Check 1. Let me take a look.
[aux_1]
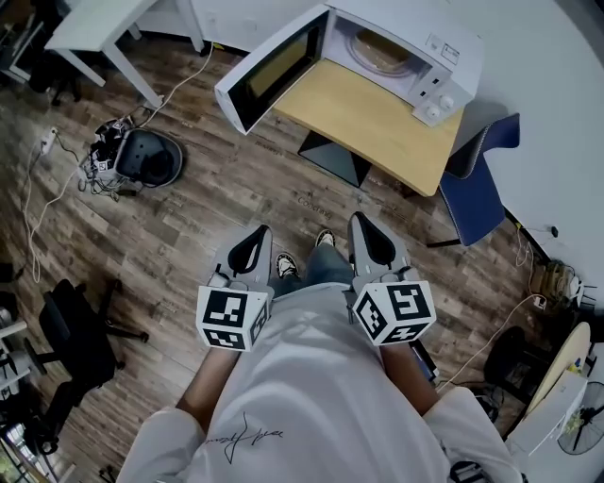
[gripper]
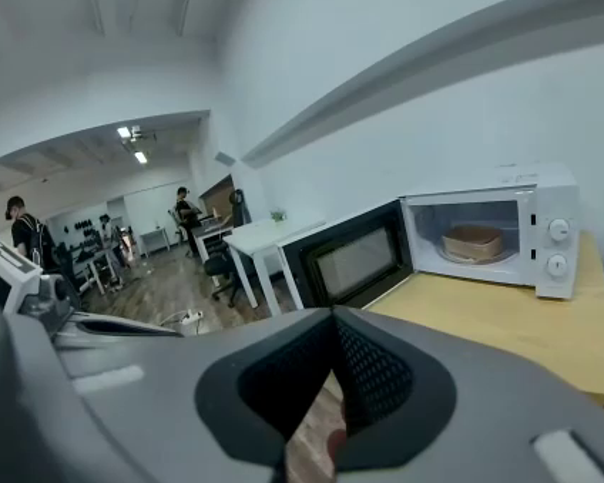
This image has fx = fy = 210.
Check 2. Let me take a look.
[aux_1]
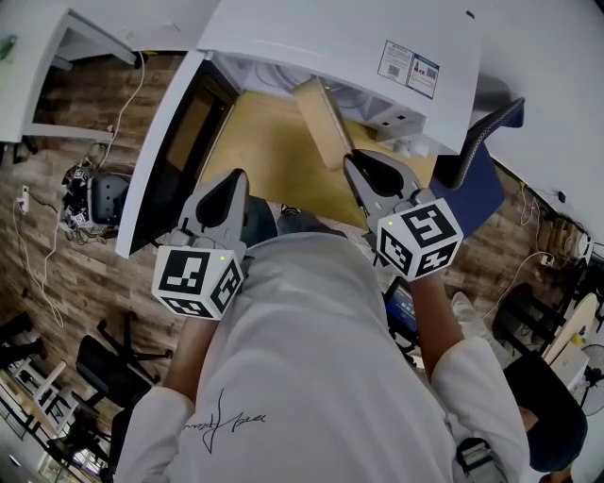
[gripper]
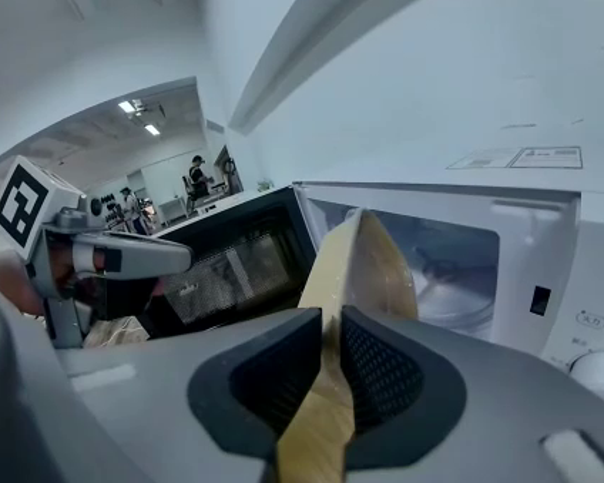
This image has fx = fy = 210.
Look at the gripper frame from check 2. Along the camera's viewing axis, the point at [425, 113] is 0.42 m out.
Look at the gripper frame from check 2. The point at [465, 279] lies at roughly 0.27 m from the camera.
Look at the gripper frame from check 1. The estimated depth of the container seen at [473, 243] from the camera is 0.46 m.
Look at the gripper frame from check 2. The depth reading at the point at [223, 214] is 0.33 m.
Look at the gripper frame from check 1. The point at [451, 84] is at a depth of 0.54 m.
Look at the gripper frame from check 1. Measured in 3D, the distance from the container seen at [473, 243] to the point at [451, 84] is 0.60 m.
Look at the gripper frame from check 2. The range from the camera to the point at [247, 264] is 0.38 m.
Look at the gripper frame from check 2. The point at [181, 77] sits 1.72 m from the camera.
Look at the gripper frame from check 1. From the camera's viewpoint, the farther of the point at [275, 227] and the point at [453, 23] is the point at [275, 227].
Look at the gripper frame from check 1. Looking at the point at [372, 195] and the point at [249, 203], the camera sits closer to the point at [372, 195].
